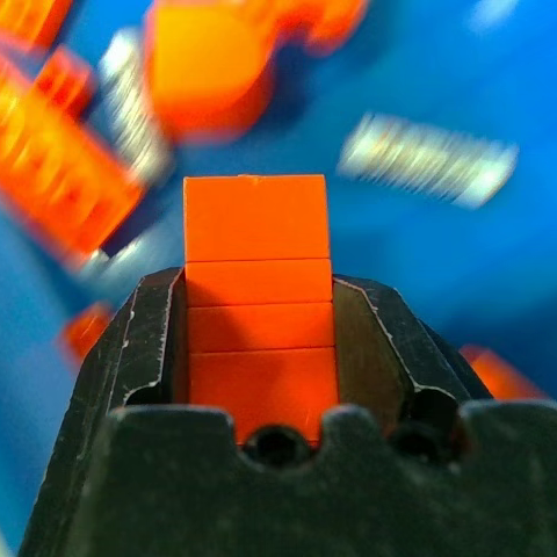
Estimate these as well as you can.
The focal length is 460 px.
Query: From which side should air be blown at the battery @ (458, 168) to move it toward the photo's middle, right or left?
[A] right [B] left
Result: [A]
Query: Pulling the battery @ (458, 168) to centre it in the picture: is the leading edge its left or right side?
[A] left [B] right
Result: [A]
